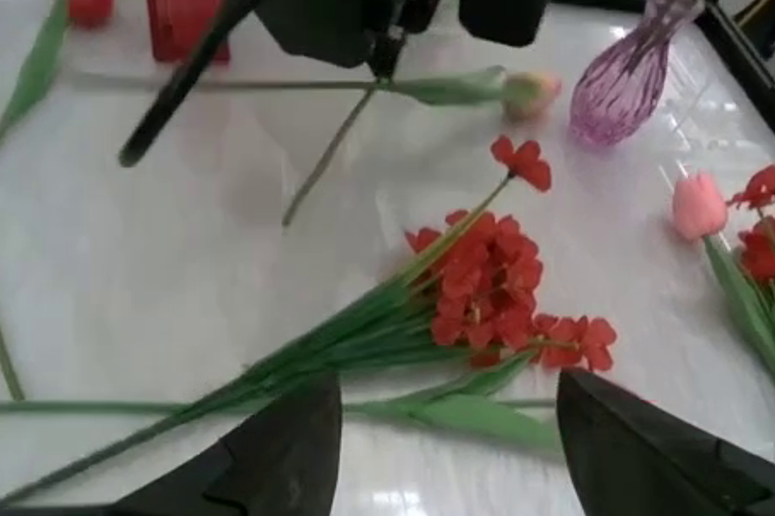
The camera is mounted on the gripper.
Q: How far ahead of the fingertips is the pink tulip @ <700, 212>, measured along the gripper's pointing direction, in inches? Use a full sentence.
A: For the fingertips to be even with the pink tulip @ <700, 212>, the arm must advance 11.1 in.
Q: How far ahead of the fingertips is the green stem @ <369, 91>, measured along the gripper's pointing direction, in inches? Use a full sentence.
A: For the fingertips to be even with the green stem @ <369, 91>, the arm must advance 13.1 in.
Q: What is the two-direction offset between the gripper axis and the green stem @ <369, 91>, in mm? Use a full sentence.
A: The alignment correction needed for the green stem @ <369, 91> in the gripper's own frame is 33 mm to the left and 57 mm up.
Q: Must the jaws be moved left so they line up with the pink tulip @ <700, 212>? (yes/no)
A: no
